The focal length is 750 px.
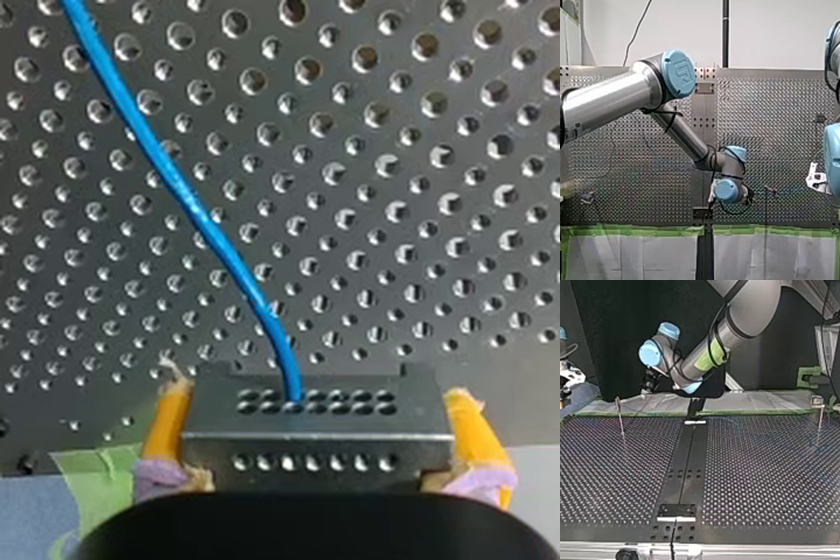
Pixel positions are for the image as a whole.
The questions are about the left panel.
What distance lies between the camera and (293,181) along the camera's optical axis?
28.6cm

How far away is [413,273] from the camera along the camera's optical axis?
0.302 m

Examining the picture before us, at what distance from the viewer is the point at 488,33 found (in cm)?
24.3

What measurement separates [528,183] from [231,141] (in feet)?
0.359

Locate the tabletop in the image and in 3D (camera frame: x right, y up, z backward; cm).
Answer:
(551, 168), at (9.6, 3.9, -26.5)

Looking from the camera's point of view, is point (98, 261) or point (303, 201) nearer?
point (303, 201)

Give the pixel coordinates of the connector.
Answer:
(313, 418)

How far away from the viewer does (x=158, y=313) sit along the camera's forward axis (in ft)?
1.108

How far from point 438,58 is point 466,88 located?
0.014 meters

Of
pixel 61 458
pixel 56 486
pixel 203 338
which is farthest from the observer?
pixel 56 486

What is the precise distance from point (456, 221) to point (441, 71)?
59 mm

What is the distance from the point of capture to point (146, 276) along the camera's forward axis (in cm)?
32.6

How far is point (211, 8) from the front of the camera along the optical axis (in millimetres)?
252

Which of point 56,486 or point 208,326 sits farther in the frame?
point 56,486

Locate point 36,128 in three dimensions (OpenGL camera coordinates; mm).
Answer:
(-92, 57, -291)

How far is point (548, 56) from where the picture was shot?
242 mm

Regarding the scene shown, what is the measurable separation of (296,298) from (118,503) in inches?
7.42

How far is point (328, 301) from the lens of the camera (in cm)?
32.1

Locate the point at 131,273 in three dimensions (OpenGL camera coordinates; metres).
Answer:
(-0.064, 0.003, -0.327)
